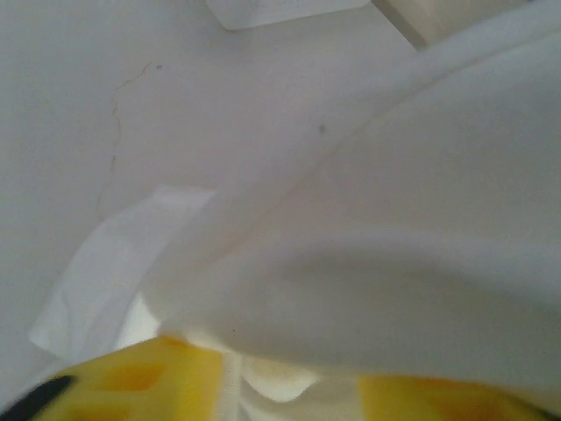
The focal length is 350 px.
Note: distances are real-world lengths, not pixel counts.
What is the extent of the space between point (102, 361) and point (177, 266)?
23.7 cm

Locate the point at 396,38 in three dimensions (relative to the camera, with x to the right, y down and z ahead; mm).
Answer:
(191, -283, 563)

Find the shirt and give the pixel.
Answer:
[394,219]

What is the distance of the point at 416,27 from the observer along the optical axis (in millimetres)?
617

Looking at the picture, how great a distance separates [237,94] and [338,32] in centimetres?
22.1

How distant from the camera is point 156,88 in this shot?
37.6 centimetres

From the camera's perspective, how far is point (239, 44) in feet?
1.452

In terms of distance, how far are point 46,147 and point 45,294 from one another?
0.135 m

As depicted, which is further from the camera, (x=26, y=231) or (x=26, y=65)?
(x=26, y=65)

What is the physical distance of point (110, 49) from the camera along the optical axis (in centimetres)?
37.6

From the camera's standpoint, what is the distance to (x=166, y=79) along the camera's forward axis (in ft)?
1.264

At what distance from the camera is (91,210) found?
1.001 ft

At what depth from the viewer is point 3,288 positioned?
0.860 feet

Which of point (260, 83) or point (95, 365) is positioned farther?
point (260, 83)

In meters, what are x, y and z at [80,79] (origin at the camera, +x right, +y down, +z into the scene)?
(-0.206, -0.134, 0.351)

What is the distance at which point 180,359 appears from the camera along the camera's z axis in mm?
71

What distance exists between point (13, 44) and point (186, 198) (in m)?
0.233

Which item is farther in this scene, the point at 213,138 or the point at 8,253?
the point at 213,138
